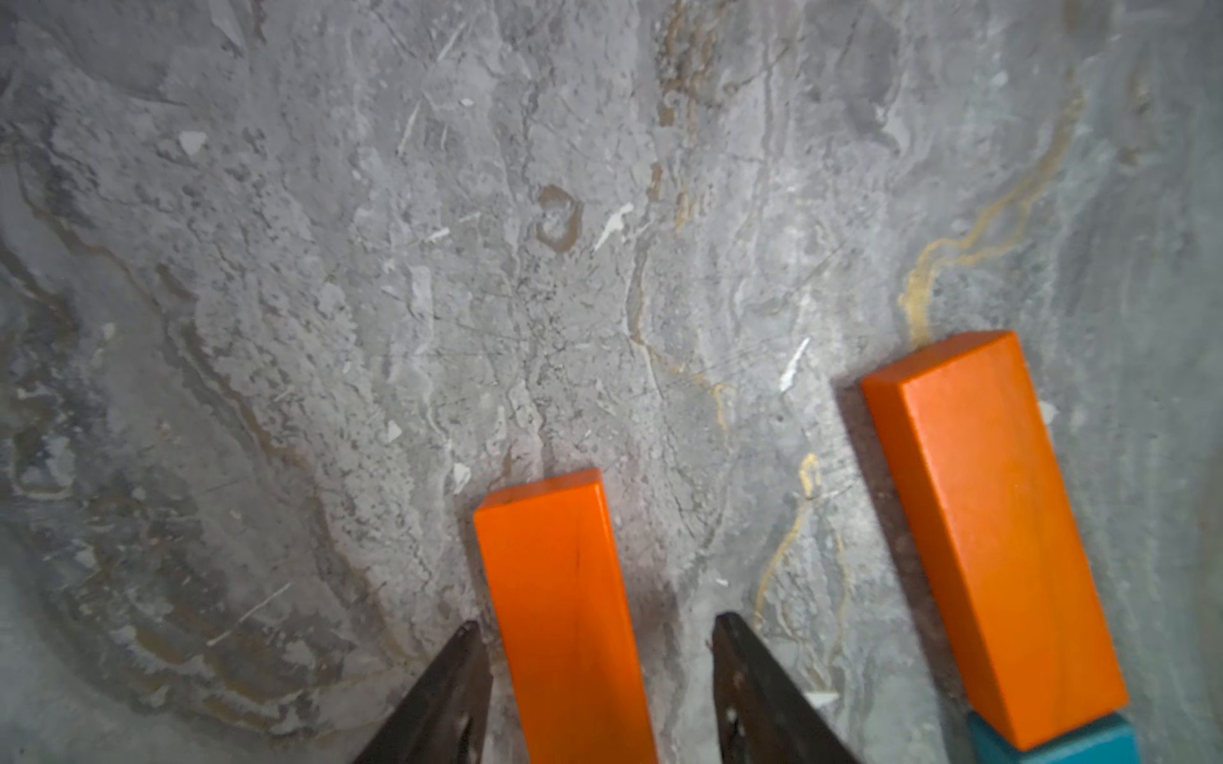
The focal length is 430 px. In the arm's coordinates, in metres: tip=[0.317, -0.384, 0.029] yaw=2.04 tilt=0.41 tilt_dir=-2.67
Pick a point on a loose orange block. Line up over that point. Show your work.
Loose orange block: pixel (562, 615)
Going straight down, the gripper lands at: (601, 631)
Gap right in the picture ≈ -0.008 m
Gap up in the picture ≈ 0.003 m
Picture right, in the arm's axes = (cos(yaw), sin(yaw)) = (cos(2.04), sin(2.04)) = (-0.452, 0.892)
Picture up, in the arm's axes = (-sin(yaw), cos(yaw)) = (-0.892, -0.452)
Move = gap right * picture right + gap up * picture up = -0.008 * (-0.452, 0.892) + 0.003 * (-0.892, -0.452) = (0.001, -0.008) m
Goal = tip + move = (0.317, -0.384) + (0.001, -0.008) = (0.318, -0.392) m
Length of the move = sqrt(0.001^2 + (-0.008)^2) = 0.008 m
Already lined up (within 0.02 m)? 0.008 < 0.02, so yes
